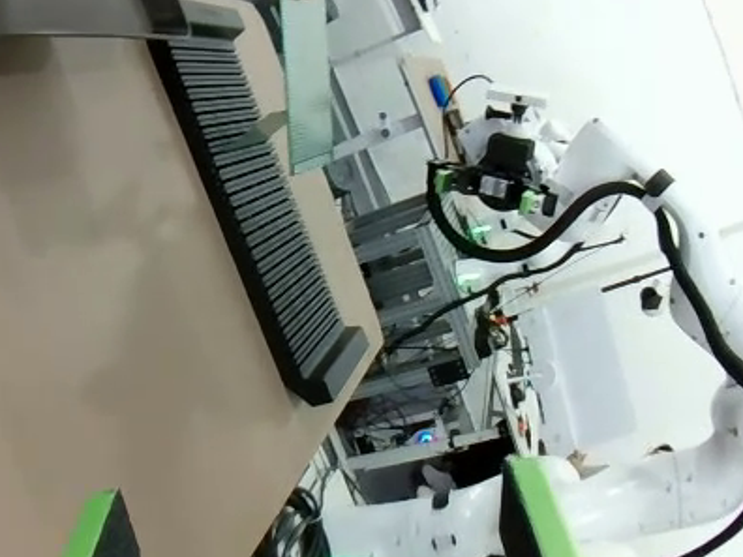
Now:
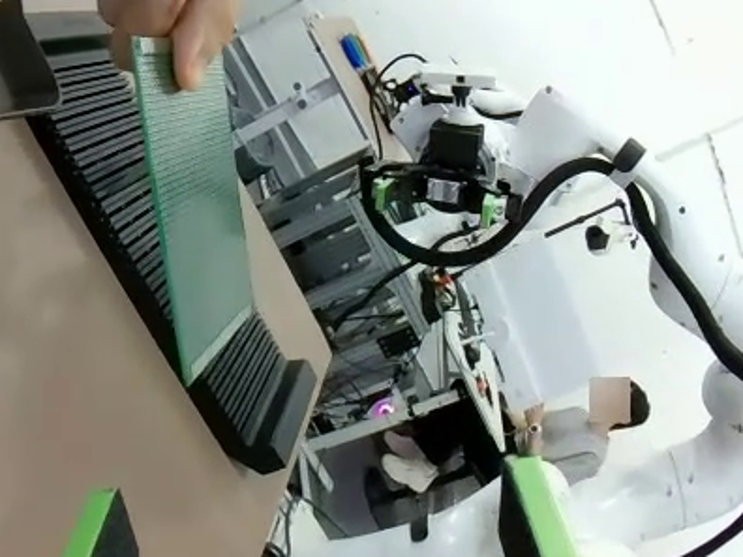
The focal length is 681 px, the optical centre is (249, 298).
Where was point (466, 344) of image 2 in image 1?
[512, 382]
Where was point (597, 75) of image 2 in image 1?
[671, 145]
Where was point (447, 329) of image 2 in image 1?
[496, 367]
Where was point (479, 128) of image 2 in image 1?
[529, 141]
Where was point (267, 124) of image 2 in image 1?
[348, 149]
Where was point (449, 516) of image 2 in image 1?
[469, 493]
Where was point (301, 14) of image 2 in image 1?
[394, 51]
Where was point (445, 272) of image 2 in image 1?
[502, 314]
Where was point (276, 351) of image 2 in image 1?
[336, 316]
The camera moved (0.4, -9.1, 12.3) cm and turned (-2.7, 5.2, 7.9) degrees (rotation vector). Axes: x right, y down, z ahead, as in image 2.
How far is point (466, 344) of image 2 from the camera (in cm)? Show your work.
Match in image 1: (512, 382)
Lens distortion: too large to triangulate
Depth ≈ 258.5 cm
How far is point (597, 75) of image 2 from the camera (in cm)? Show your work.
Match in image 1: (671, 145)
Lens distortion: too large to triangulate
Depth ≈ 347.2 cm
